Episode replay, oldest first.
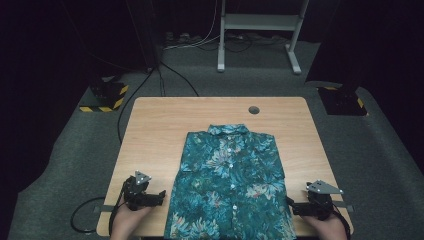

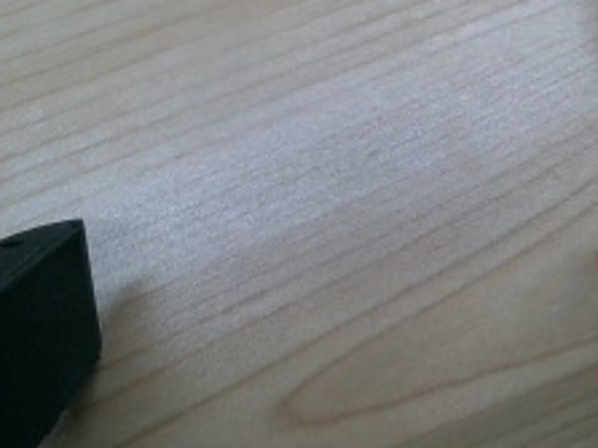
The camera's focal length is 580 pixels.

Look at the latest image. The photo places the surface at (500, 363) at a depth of 95 millimetres.
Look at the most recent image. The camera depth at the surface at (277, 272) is 101 millimetres.
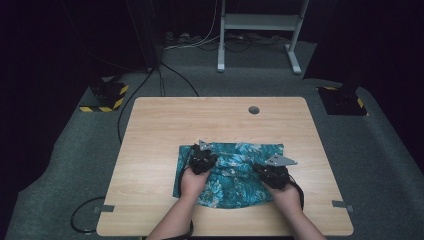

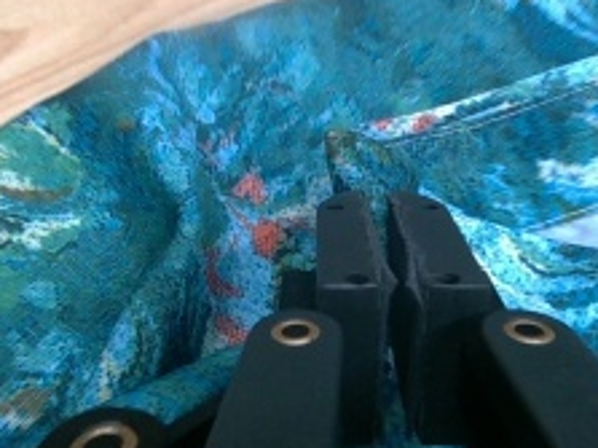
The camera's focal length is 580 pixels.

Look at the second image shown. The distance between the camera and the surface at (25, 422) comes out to 70 millimetres.
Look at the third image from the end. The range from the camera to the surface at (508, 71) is 113 millimetres.
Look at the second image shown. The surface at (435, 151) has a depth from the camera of 107 millimetres.
